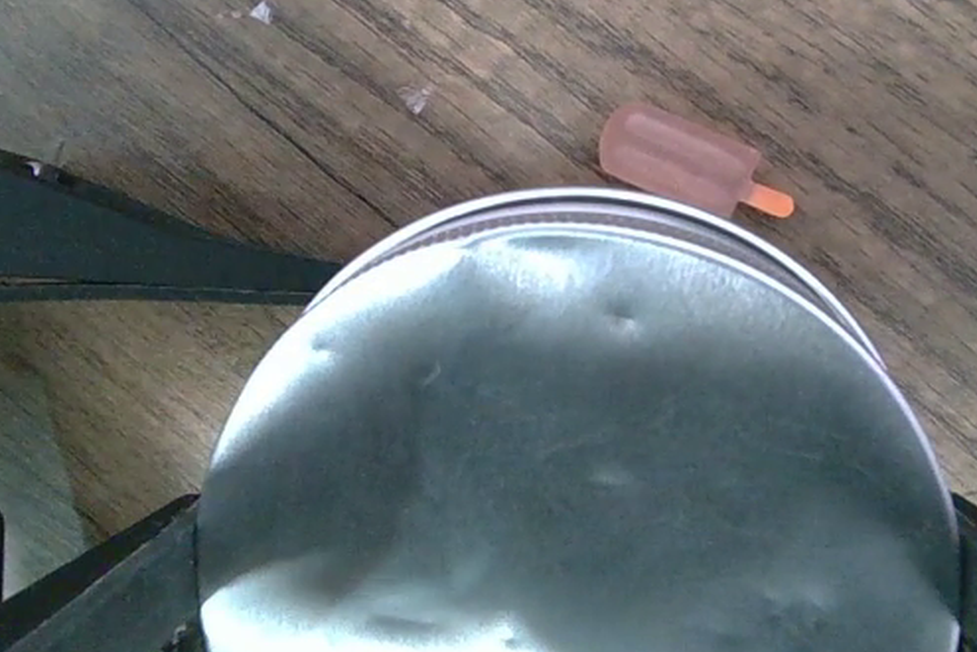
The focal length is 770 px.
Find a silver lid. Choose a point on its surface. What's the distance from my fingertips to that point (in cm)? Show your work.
Where the fingertips would meet: at (565, 541), depth ≈ 9.5 cm
Silver lid: at (563, 475), depth ≈ 7.8 cm
Forward = object depth - fingertip depth = 7.8 - 9.5 = -1.7 cm
Right of the fingertips ≈ 0.0 cm
Down from the fingertips ≈ -1.3 cm
Distance = √(forward² + right² + down²) = √((-1.7)² + 0.0² + (-1.3)²) = 2.1 cm
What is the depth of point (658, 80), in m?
0.139
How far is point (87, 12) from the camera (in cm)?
15.0
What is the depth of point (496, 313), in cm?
7.7
